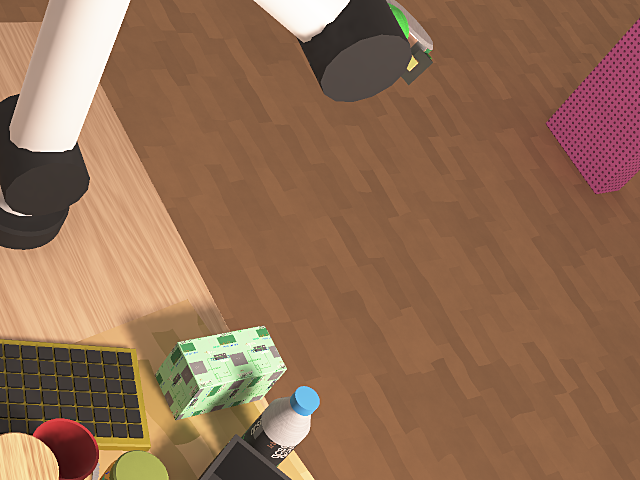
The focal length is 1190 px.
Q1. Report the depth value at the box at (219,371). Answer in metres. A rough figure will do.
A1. The camera is 1.4 meters from the box at (219,371).

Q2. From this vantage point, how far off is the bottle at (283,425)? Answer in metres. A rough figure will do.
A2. The camera is 1.3 meters from the bottle at (283,425).

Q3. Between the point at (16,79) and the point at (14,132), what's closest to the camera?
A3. I'd say the point at (14,132).

